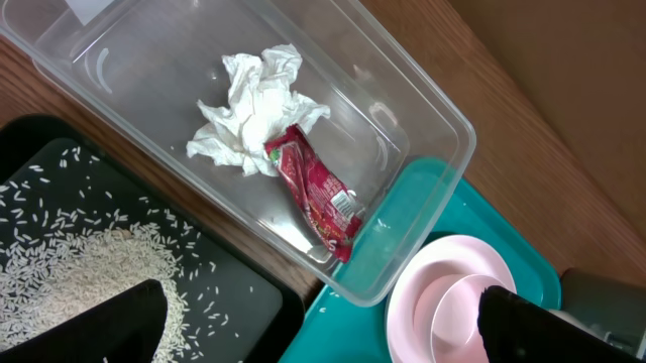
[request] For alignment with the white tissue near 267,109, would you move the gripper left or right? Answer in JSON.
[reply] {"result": "left"}
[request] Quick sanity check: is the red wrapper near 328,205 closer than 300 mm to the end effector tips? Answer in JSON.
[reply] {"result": true}
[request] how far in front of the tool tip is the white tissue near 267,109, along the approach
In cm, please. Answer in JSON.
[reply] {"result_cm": 20.5}
